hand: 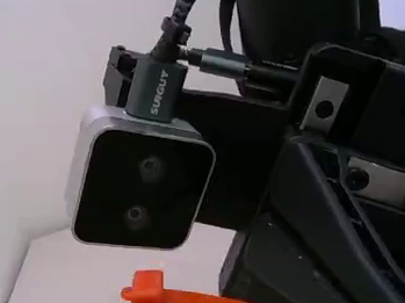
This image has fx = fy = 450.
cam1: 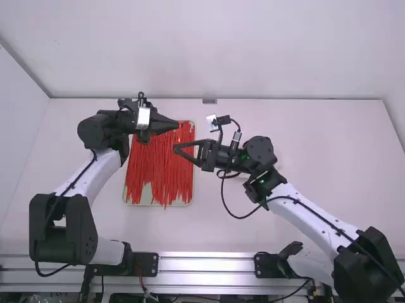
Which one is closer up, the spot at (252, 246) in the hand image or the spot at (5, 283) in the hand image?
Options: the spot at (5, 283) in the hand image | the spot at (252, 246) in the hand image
the spot at (252, 246) in the hand image
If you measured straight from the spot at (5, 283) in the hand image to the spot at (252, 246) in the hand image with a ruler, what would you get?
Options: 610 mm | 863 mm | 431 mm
863 mm
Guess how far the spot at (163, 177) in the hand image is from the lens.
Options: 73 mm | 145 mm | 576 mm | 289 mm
145 mm
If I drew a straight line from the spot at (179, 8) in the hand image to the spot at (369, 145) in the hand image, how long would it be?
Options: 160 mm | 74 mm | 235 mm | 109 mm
74 mm
